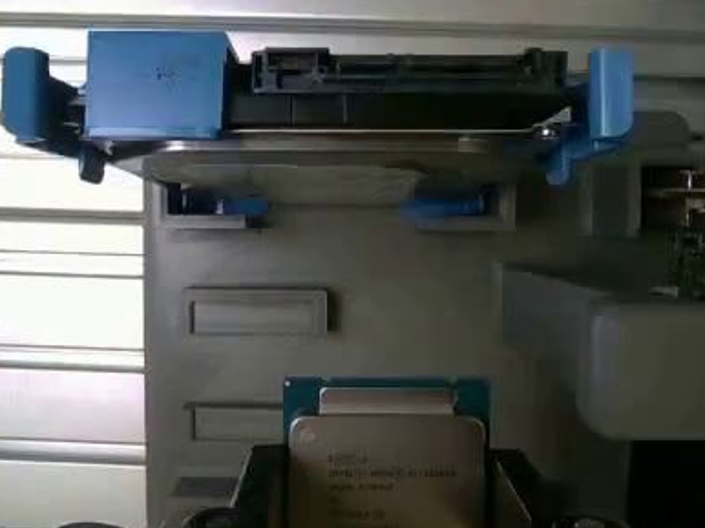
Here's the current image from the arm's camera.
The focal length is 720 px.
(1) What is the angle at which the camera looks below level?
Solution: 87°
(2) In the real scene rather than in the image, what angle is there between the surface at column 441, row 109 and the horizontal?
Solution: 16°
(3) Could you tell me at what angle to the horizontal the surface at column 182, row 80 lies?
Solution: 6°
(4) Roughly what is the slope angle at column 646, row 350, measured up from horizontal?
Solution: 7°
